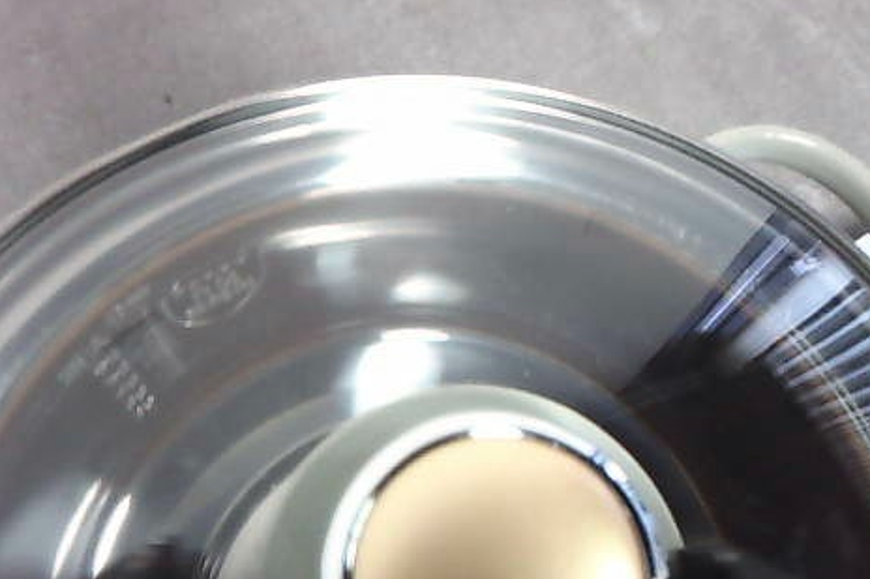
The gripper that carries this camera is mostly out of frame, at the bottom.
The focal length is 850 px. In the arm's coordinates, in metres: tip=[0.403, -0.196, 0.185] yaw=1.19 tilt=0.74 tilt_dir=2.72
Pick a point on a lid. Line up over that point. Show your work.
Lid: pixel (310, 257)
Where the gripper would land: (429, 560)
Error right in the picture ≈ -0.028 m
Error up in the picture ≈ 0.085 m
Picture right, in the arm's axes = (cos(yaw), sin(yaw)) = (cos(1.19), sin(1.19)) = (0.372, 0.928)
Picture up, in the arm's axes = (-sin(yaw), cos(yaw)) = (-0.928, 0.372)
Move = error right · picture right + error up · picture up = -0.028 · (0.372, 0.928) + 0.085 · (-0.928, 0.372) = (-0.089, 0.006) m
Goal = tip + move = (0.403, -0.196) + (-0.089, 0.006) = (0.314, -0.190) m
Length of the move = √((-0.089)² + 0.006²) = 0.089 m
Already lined up (within 0.02 m)? 0.089 ≥ 0.02, so no
